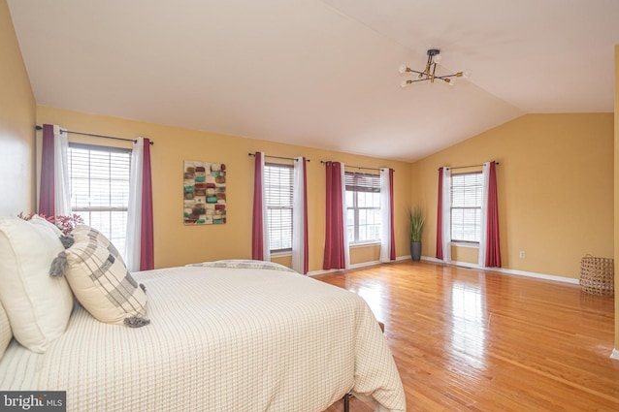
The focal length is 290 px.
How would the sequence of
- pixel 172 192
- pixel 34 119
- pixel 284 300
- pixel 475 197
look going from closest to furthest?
pixel 284 300
pixel 34 119
pixel 172 192
pixel 475 197

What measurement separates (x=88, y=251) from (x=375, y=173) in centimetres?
571

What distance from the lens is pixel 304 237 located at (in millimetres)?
4883

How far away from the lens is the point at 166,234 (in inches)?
150

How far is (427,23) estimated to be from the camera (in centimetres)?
253

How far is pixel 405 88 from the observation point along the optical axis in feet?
12.3

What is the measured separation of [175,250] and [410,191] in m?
5.36

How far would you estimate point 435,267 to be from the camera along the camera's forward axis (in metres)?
5.91

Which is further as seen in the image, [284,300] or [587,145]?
[587,145]

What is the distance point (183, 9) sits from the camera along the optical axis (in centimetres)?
221

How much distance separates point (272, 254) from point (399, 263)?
10.0 feet

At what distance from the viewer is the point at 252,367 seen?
1227mm

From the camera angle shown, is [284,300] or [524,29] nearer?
[284,300]

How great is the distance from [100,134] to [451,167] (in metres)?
6.09

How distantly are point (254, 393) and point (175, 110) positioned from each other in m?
3.31

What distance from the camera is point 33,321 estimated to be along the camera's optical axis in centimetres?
101

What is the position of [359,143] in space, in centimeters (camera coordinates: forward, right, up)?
(541, 92, 115)

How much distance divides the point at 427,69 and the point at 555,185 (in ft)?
11.8

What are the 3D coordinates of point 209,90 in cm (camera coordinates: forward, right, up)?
(325, -111, 128)

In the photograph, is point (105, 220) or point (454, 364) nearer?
point (454, 364)

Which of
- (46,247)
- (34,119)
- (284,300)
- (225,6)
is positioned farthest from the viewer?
(34,119)

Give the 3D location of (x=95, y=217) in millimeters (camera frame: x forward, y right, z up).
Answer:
(3424, -2501, -137)

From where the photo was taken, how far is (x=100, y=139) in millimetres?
3403
